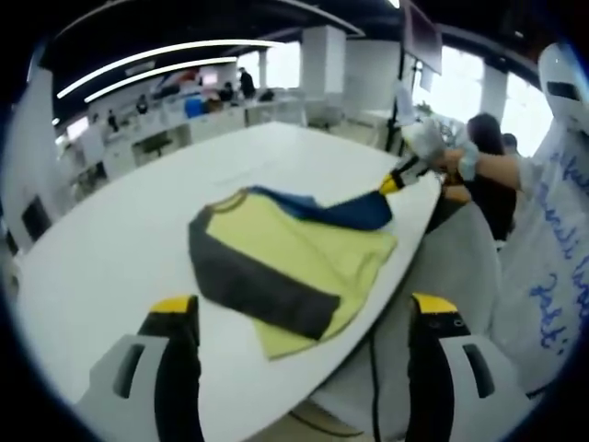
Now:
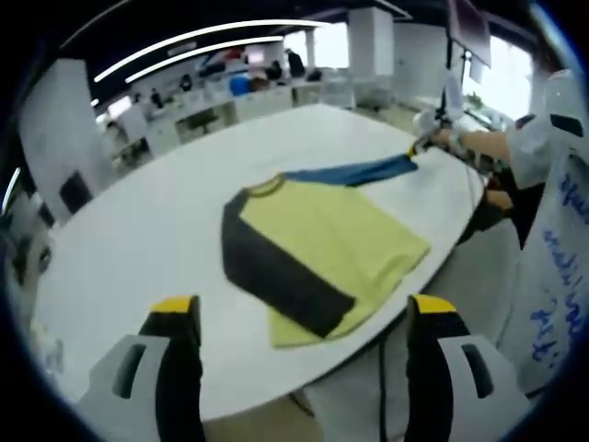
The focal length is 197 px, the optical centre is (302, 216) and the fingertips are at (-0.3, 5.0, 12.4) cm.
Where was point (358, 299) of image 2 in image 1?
[342, 297]
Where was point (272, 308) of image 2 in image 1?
[257, 319]
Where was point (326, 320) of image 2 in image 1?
[316, 322]
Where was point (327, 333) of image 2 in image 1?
[320, 335]
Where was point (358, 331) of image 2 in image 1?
[350, 328]
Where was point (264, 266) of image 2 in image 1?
[240, 277]
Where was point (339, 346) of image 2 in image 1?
[335, 346]
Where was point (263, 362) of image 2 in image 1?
[261, 375]
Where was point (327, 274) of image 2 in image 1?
[305, 278]
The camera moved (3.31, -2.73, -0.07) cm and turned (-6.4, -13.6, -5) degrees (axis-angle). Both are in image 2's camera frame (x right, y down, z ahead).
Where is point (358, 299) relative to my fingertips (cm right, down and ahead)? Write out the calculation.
In image 1: (342, 297)
Lens distortion: too large to triangulate
Estimated depth ~ 30.0 cm
Right of the camera ~ 9.4 cm
Down from the camera ~ 14.1 cm
From the fingertips = (right, down, depth) - fingertips = (9.4, 14.1, 30.0) - (-0.3, 5.0, 12.4) = (9.7, 9.1, 17.6) cm
If I closed now, would that point be between the fingertips? no
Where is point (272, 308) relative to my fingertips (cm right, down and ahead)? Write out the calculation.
In image 1: (257, 319)
Lens distortion: too large to triangulate
Estimated depth ~ 30.0 cm
Right of the camera ~ -4.9 cm
Down from the camera ~ 15.3 cm
From the fingertips = (right, down, depth) - fingertips = (-4.9, 15.3, 30.0) - (-0.3, 5.0, 12.4) = (-4.6, 10.3, 17.6) cm
If I closed now, would that point be between the fingertips? no
